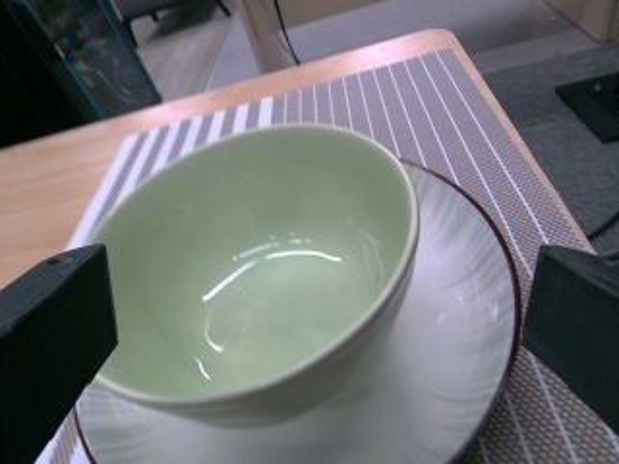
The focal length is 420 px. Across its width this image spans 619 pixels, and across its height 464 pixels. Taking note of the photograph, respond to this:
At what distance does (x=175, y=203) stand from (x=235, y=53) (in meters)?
2.338

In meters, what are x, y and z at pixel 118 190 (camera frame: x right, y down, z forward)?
(-0.155, -0.034, 0.331)

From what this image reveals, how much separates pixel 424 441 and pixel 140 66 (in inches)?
79.94

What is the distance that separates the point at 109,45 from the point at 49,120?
55.7cm

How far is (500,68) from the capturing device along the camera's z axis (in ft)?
5.193

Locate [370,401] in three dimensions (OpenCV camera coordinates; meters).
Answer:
(0.023, 0.064, 0.159)

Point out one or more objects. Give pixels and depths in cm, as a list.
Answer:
- placemat [455,107]: 28.8 cm
- plate [463,356]: 15.4 cm
- bowl [262,269]: 20.6 cm

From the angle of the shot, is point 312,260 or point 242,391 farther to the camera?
point 312,260

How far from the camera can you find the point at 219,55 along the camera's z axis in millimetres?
2334

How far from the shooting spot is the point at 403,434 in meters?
0.142

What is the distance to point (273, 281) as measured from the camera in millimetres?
203

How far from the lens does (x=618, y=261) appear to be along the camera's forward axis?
0.946m

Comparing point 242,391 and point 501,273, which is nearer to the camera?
point 242,391

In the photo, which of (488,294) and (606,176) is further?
(606,176)

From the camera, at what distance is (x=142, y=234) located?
17.5 centimetres

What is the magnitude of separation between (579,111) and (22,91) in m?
1.648

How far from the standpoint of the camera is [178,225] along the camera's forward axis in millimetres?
186

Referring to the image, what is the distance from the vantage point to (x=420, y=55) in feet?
1.160
